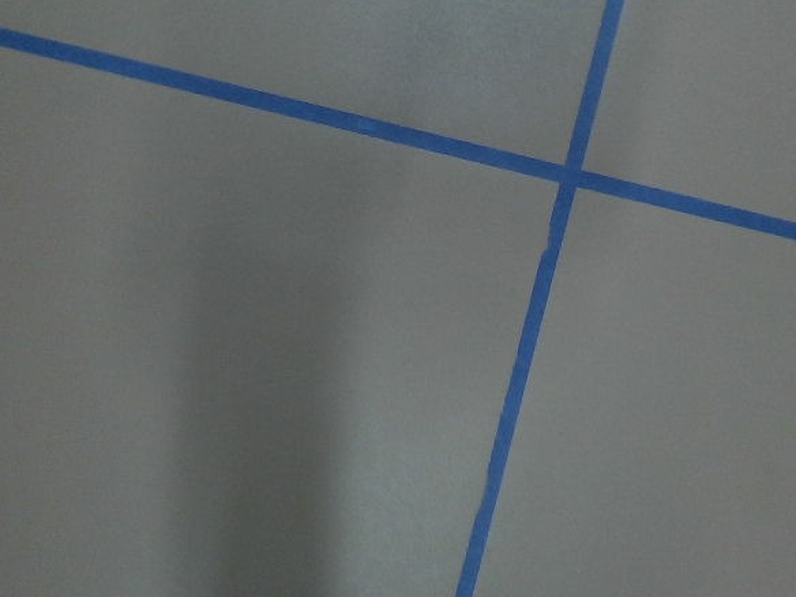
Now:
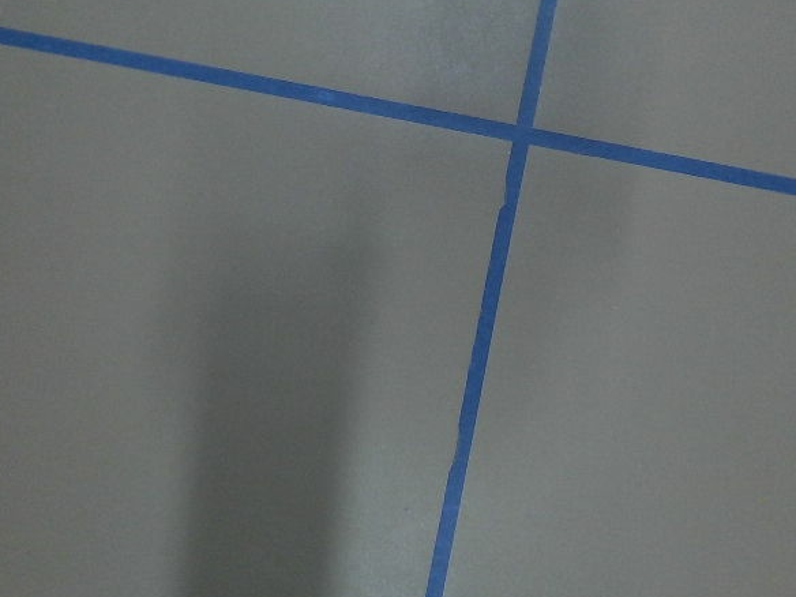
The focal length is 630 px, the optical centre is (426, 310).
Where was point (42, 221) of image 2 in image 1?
[57, 242]
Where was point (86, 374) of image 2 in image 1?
[102, 405]
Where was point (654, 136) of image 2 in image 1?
[706, 187]
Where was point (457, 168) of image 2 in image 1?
[498, 209]
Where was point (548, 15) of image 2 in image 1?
[605, 50]
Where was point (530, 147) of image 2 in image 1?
[577, 189]
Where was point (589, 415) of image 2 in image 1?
[617, 469]
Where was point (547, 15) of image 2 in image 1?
[603, 50]
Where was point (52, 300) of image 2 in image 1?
[67, 327]
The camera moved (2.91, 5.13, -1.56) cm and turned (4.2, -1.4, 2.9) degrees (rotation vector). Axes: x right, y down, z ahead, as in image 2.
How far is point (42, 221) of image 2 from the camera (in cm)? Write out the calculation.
Match in image 1: (57, 242)
Lens distortion: small
Corrected for the turn = (57, 242) rotated by (-4.2, 1.4, -2.9) degrees = (77, 307)
Disparity in y = 307 - 221 = 86 px
Pixels from centre = 307 - 310 = -3 px
Depth = (focal length * move down - pixels from centre * move ahead) / disparity = (630 * 5.13 - (-3) * (-1.56)) / 86 = (3231.9 - 4.68) / 86 = 3227.22 / 86 = 37.5 cm
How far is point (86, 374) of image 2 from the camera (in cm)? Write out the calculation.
Match in image 1: (102, 405)
Lens distortion: small
Corrected for the turn = (102, 405) rotated by (-4.2, 1.4, -2.9) degrees = (123, 467)
Disparity in y = 467 - 374 = 93 px
Pixels from centre = 467 - 310 = 157 px
Depth = (focal length * move down - pixels from centre * move ahead) / disparity = (630 * 5.13 - 157 * (-1.56)) / 93 = (3231.9 - (-244.92)) / 93 = 3476.82 / 93 = 37.4 cm
